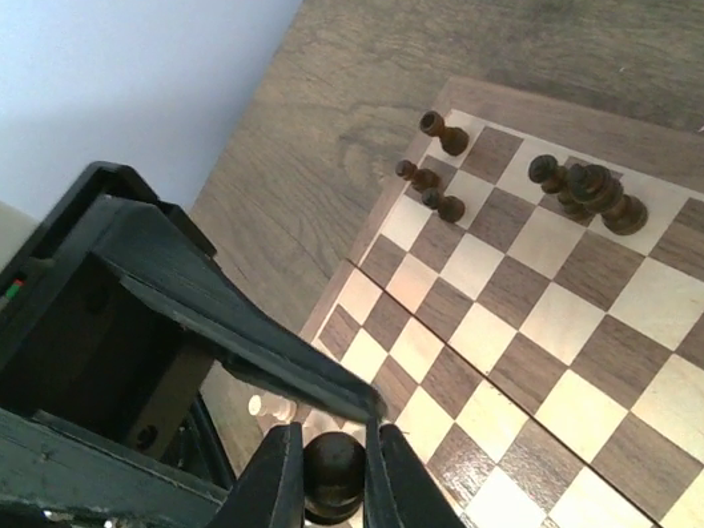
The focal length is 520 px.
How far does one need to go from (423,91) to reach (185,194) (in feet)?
1.338

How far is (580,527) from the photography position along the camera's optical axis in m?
0.219

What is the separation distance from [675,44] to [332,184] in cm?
25.8

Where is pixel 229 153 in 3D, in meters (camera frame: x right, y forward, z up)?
(-0.145, 0.608, 0.131)

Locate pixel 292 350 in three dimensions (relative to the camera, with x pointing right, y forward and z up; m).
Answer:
(-0.014, 0.116, -0.019)

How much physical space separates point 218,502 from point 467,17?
385 mm

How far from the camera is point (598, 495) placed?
0.715 ft

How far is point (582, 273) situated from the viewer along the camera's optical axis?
25.0 cm

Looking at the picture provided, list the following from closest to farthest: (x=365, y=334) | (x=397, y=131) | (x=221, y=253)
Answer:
(x=365, y=334) → (x=397, y=131) → (x=221, y=253)

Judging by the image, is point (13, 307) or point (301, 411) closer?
point (13, 307)

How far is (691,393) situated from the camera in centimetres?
20.7

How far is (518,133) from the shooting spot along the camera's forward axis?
299mm

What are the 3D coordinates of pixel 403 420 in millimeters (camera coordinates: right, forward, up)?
(29, 297, -90)

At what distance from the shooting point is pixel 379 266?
34.5cm

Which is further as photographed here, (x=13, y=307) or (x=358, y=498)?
(x=13, y=307)

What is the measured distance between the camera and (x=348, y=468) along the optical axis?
8.6 cm

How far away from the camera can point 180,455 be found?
468 mm

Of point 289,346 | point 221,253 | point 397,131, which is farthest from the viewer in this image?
point 221,253

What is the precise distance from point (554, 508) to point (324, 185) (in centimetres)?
31.0

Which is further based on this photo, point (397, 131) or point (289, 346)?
point (397, 131)

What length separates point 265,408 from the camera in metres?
0.377

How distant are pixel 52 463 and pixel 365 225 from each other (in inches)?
11.06

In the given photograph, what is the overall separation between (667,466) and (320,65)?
0.447 meters
